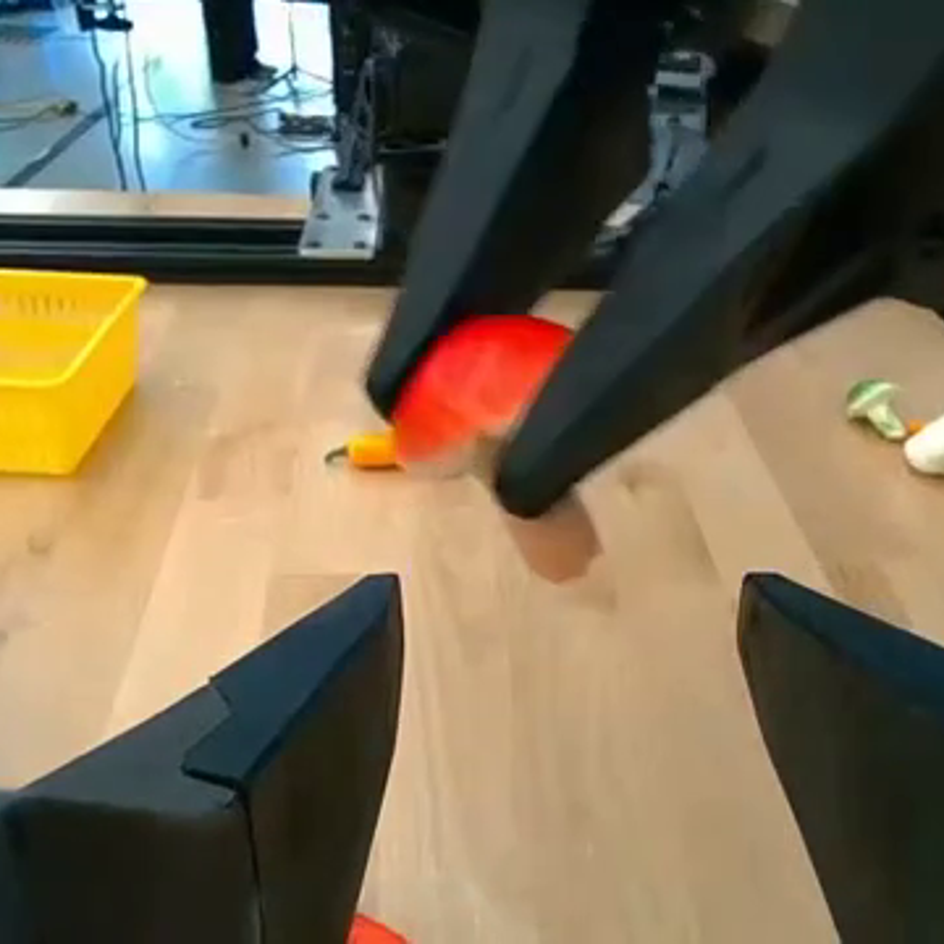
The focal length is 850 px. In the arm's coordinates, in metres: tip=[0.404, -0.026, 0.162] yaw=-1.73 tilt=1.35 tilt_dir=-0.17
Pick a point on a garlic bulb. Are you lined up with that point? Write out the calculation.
Garlic bulb: at (942, 449)
Going straight down, the gripper lands: below the image
Error right in the image ≈ 0.216 m
Error up in the image ≈ 0.280 m
Image right, in the arm's axes = (cos(yaw), sin(yaw)) = (cos(-1.73), sin(-1.73)) = (-0.159, -0.987)
Image up, in the arm's axes = (-sin(yaw), cos(yaw)) = (0.987, -0.159)
Move = error right · image right + error up · image up = 0.216 · (-0.159, -0.987) + 0.280 · (0.987, -0.159) = (0.242, -0.258) m
Target = tip + move = (0.404, -0.026) + (0.242, -0.258) = (0.646, -0.284) m
Distance to move = √(0.242² + (-0.258)²) = 0.354 m
Lined up (within 0.02 m)? 0.354 ≥ 0.02, so no
